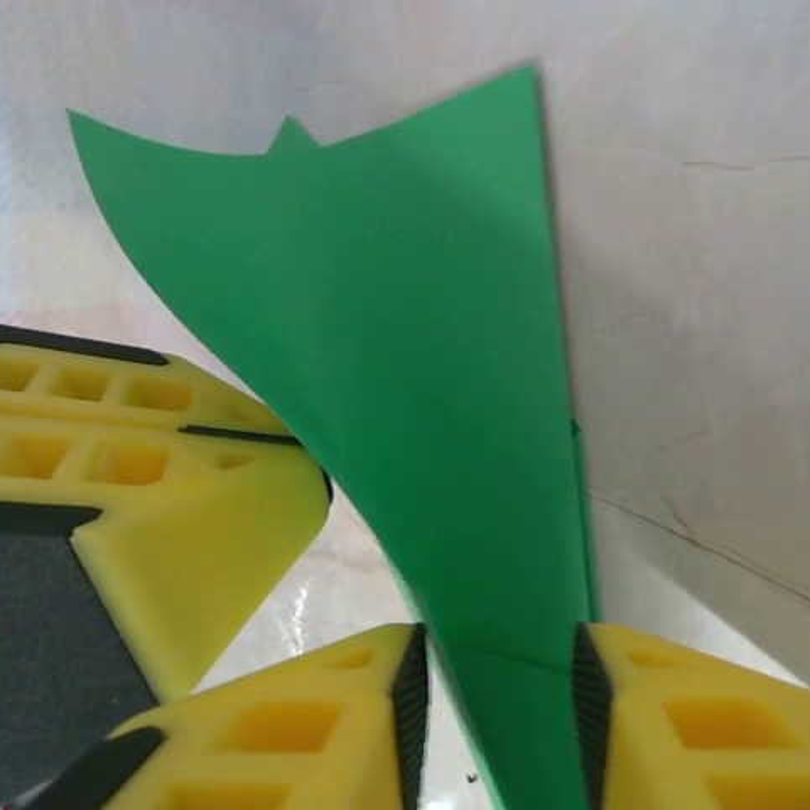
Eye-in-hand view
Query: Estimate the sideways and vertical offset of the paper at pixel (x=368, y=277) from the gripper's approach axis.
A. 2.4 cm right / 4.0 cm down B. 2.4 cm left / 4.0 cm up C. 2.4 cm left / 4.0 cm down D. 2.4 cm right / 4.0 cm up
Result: B
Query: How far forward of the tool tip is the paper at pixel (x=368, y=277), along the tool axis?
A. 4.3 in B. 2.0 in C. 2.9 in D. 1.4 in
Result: B
